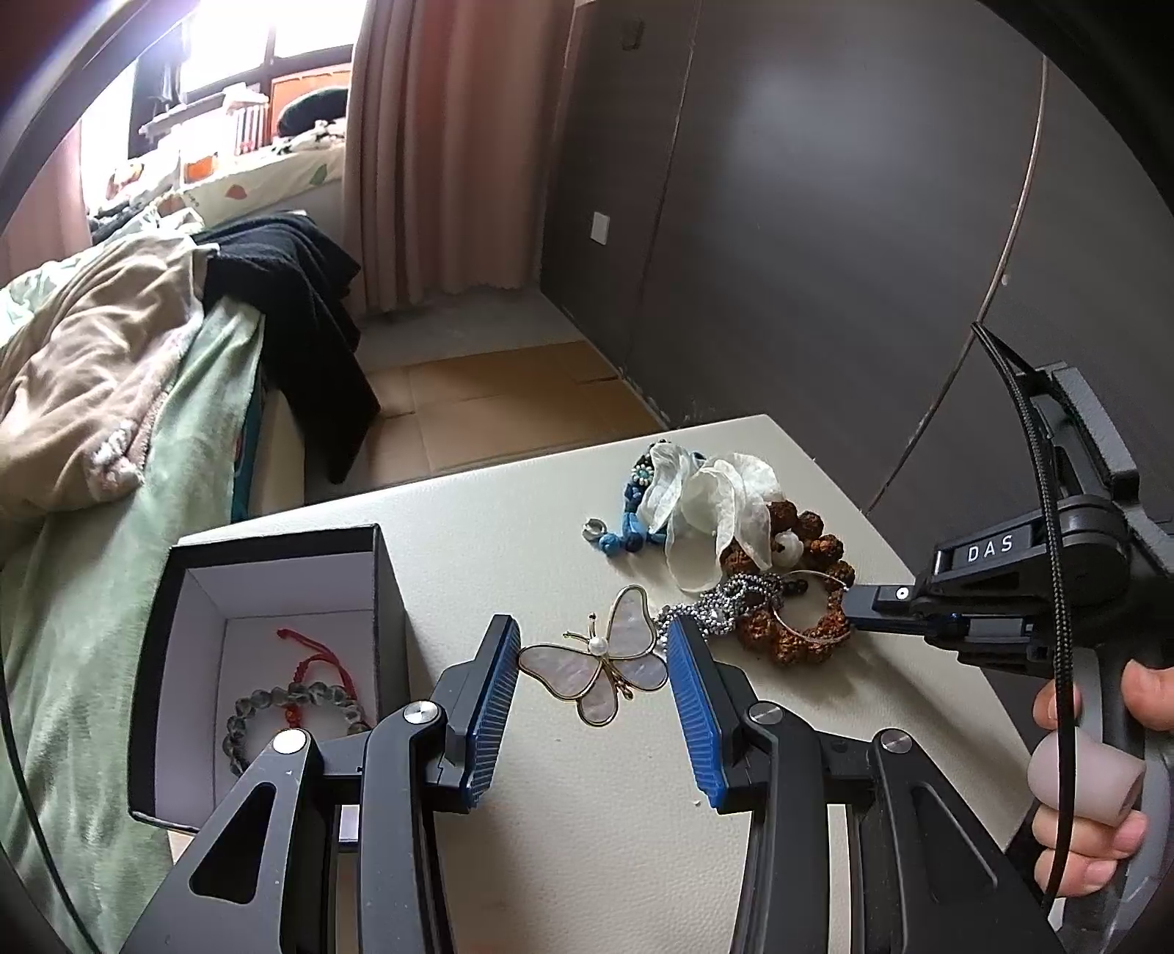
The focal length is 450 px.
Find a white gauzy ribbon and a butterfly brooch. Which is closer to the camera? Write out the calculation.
White gauzy ribbon: at (715, 501), depth ≈ 23.8 cm
Butterfly brooch: at (617, 660), depth ≈ 11.4 cm
Comparison: 11.4 < 23.8
Answer: butterfly brooch
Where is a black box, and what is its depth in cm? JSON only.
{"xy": [213, 647], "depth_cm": 15.0}
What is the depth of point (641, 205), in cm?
91.8
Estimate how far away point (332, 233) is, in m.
1.047
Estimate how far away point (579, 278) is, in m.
1.292
